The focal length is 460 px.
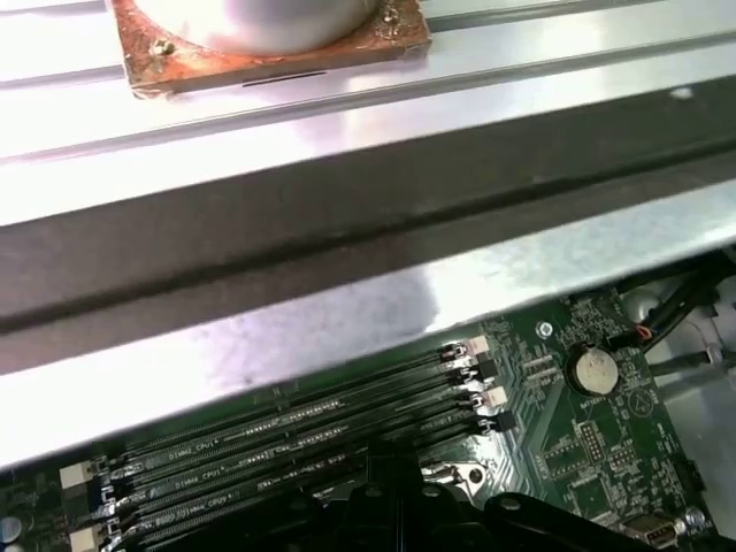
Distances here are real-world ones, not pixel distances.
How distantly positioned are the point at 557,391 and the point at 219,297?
19.2 centimetres

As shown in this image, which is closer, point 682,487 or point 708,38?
point 682,487

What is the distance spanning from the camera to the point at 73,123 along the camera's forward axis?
0.21 m

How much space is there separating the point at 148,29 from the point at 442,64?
15.3cm

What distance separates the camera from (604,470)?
193 millimetres

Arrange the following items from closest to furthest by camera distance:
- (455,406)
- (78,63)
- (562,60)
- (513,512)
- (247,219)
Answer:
(247,219) → (513,512) → (455,406) → (78,63) → (562,60)

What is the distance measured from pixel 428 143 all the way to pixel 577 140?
0.052 feet

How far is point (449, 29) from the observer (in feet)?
0.85

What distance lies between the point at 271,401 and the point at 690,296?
0.21 metres

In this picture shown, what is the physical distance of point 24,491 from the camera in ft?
0.52

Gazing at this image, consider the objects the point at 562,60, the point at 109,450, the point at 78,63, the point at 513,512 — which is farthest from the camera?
the point at 562,60

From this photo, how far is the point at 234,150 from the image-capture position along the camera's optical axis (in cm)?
22.3

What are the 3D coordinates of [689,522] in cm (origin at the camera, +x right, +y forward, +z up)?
(13.8, 19.3, -10.3)

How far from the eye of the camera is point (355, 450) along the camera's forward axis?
0.18 m

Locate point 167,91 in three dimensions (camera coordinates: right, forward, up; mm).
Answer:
(-97, 221, 92)

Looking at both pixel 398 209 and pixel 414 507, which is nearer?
pixel 398 209

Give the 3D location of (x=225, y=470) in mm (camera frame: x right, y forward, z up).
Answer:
(-52, 169, -71)

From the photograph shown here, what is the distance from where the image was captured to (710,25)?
11.38 inches

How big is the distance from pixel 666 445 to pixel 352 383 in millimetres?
143

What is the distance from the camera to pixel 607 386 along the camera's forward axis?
195 mm

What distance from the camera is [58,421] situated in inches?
1.35

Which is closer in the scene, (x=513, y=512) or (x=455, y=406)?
(x=513, y=512)

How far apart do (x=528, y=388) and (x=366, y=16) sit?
20.4cm
